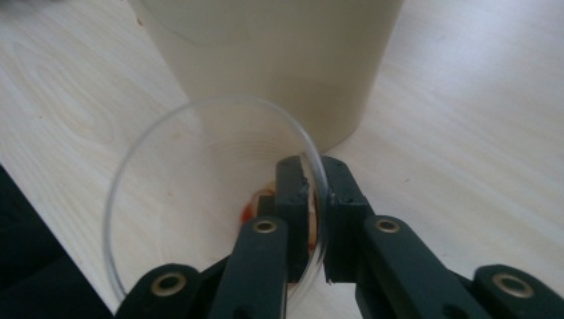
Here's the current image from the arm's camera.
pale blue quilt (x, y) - Pale blue quilt not found.
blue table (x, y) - Not in this picture.
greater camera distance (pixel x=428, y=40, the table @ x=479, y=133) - Pixel x=428, y=40.
